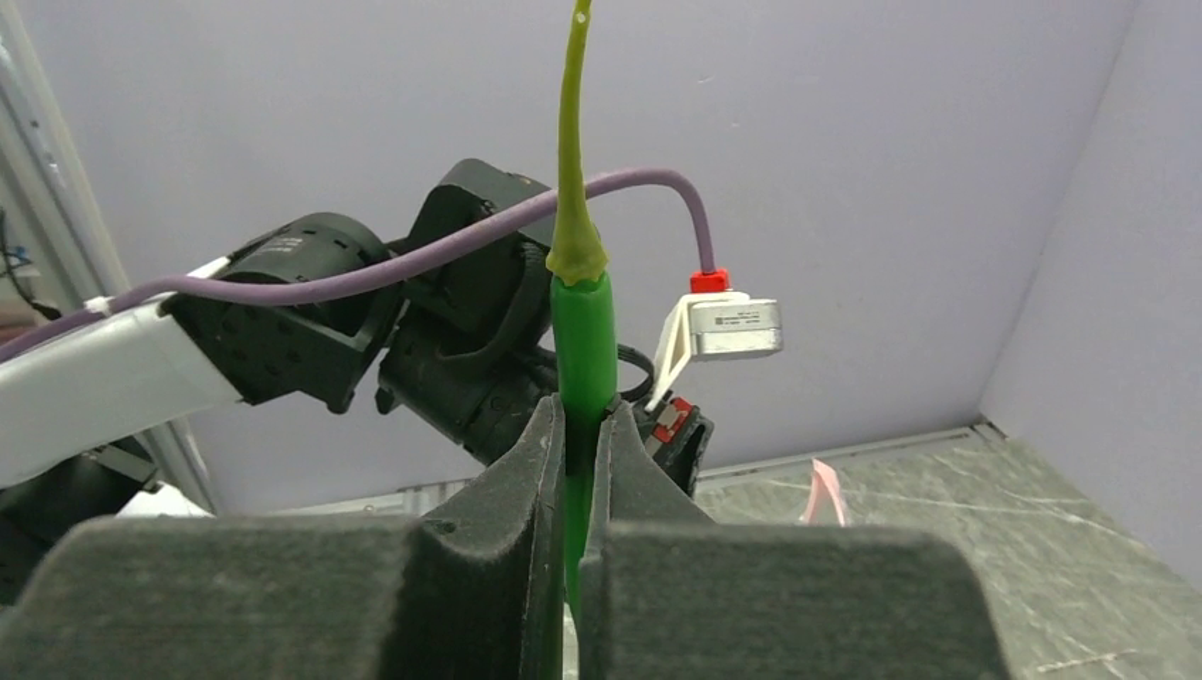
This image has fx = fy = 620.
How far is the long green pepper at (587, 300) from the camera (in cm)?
12.4
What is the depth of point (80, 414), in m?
0.292
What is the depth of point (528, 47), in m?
0.536
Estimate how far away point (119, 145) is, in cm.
51.0
